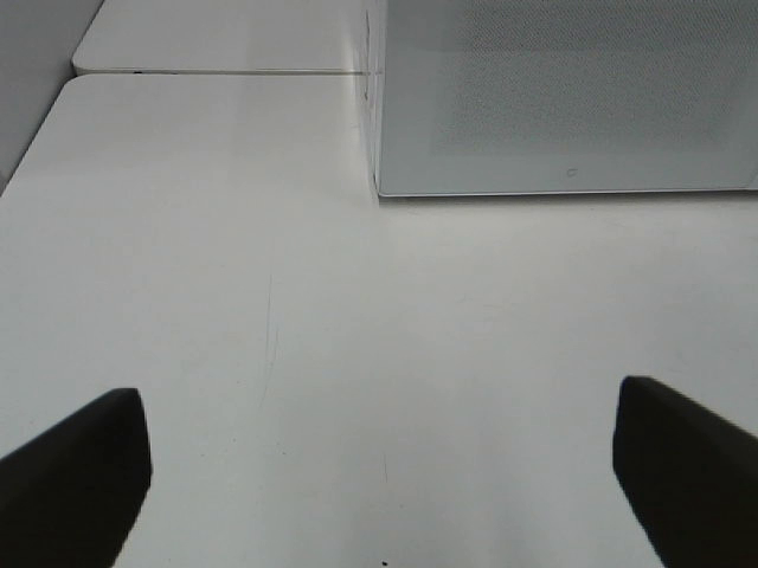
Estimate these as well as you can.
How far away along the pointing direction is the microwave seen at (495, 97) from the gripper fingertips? For the fingertips to be even with the microwave seen at (495, 97), the arm must advance 37 cm.
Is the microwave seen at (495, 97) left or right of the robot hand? Measured against the claw, the microwave seen at (495, 97) lies right.
